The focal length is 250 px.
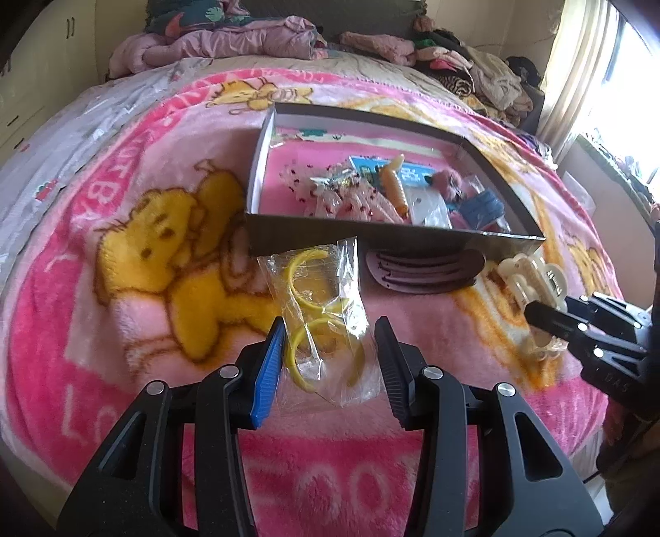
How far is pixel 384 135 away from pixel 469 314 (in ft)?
0.901

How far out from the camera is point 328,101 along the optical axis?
1.347 ft

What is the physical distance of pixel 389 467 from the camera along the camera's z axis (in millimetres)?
113

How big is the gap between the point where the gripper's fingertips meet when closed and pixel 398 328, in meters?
0.060

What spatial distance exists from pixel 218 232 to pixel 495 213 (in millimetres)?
259

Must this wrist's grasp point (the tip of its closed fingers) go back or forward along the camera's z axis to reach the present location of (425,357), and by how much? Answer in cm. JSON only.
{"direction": "forward", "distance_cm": 2.5}

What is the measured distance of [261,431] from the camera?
11.3cm

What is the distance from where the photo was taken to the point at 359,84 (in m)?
0.560

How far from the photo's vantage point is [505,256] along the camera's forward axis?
21.9 centimetres

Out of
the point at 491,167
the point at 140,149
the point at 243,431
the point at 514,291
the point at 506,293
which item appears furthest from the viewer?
the point at 491,167

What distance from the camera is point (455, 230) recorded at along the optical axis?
0.175 m

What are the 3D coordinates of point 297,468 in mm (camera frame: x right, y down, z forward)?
(-17, 112, 105)

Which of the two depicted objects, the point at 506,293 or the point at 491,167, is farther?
the point at 491,167

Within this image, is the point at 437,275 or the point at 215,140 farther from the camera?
the point at 215,140

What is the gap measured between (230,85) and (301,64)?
1.747 feet

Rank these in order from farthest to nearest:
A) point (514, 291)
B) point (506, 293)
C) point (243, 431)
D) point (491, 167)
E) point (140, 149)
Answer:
point (491, 167), point (140, 149), point (506, 293), point (514, 291), point (243, 431)

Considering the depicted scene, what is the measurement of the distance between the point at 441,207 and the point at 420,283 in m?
0.091

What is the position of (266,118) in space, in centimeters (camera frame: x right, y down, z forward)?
(-7.1, -16.4, 24.9)

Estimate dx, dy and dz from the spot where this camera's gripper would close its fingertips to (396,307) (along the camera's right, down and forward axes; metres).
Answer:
(0.048, -0.003, 0.044)

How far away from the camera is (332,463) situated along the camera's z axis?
110 millimetres

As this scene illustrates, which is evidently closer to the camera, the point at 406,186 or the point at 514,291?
the point at 514,291

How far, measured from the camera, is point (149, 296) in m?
0.134

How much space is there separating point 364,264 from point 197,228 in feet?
0.440

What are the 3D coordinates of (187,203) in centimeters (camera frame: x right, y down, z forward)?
(-12.7, -5.3, 19.8)

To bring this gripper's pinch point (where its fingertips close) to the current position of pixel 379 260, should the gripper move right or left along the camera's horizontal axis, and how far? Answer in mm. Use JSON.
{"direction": "right", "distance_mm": 36}

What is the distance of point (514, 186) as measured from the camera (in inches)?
13.82

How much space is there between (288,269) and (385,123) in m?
0.303
